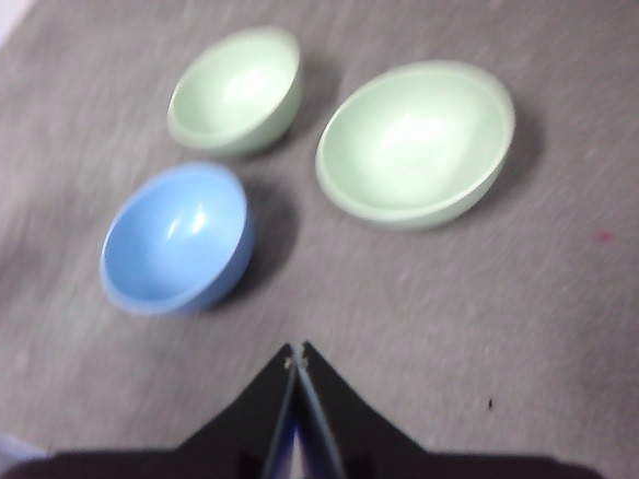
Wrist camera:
Prompt: In order to align with the blue bowl seen at x=174, y=237, should the arm translate left or right?
Response: Left

Prompt: Which side would I find the larger-looking green bowl seen at x=416, y=142 on relative to my fingers, left or right?
Response: Right

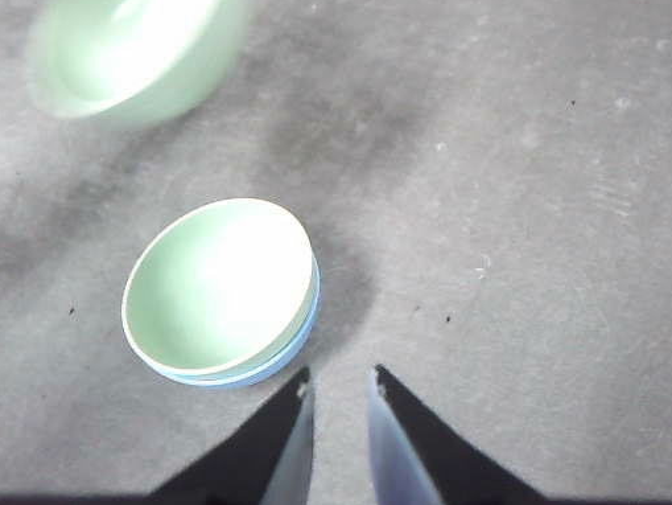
Prompt: In order to align with the lifted bowl seen at x=135, y=38, should the arm translate left or right?
Response: Left

